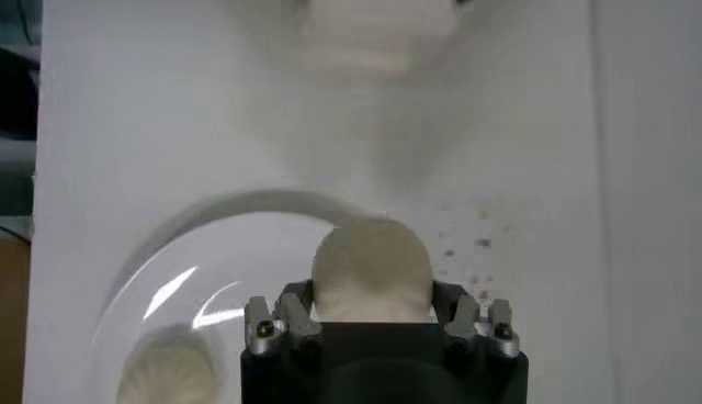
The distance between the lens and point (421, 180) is 41.2 cm.
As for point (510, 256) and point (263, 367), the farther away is point (510, 256).
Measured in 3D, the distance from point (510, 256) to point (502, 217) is 4.6 cm.
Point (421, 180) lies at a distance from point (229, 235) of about 21.6 cm.
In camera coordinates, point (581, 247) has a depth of 43.3 cm.
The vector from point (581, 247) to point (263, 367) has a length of 42.9 cm.
